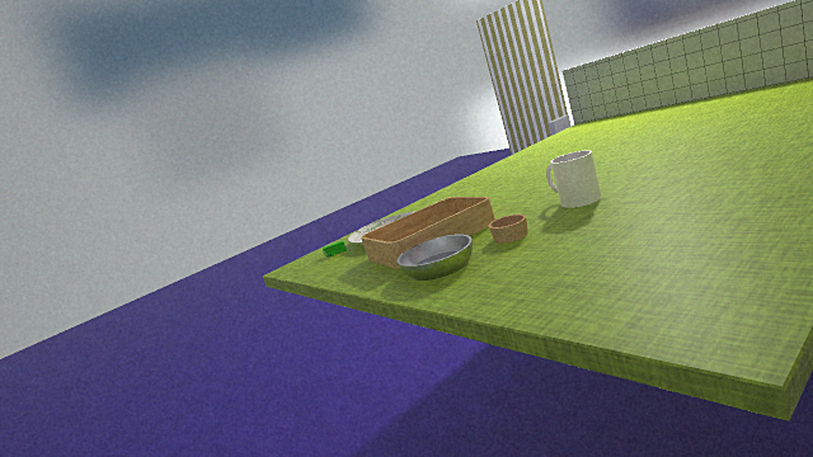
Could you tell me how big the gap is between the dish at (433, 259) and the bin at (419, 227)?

~0.007 metres.

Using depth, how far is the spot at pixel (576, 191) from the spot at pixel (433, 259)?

~0.295 metres.

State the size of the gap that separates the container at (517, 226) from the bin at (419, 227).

~0.068 metres.

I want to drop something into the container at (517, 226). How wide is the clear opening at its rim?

~0.058 metres.

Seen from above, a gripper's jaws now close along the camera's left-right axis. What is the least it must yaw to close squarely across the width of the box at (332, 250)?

~86°.

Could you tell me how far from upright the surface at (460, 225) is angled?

~0°.

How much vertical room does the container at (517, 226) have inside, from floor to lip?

~0.026 metres.

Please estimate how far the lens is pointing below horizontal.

~13°.

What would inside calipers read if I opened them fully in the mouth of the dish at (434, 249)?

~0.123 metres.

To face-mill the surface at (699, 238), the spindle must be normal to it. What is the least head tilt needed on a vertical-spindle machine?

~0°.

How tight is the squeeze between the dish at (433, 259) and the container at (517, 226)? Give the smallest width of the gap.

~0.045 metres.

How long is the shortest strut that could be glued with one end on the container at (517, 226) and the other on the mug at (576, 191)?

~0.110 metres.

